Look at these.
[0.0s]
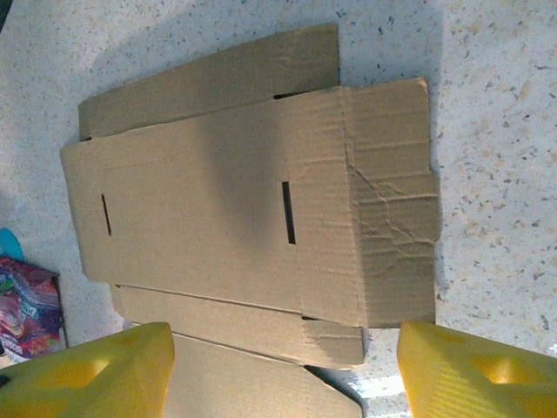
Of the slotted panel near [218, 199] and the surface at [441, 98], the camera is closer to the surface at [441, 98].
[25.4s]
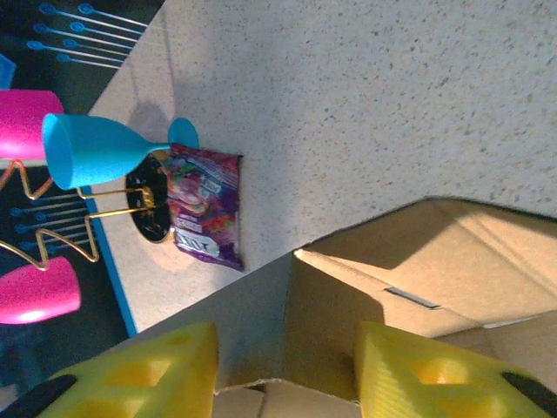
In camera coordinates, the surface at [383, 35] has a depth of 28.8 cm.
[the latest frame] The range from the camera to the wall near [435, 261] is 11.9 cm.
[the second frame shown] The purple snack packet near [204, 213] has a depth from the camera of 43.3 cm.
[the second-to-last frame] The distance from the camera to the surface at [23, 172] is 41.2 cm.
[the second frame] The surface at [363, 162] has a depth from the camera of 32.2 cm.
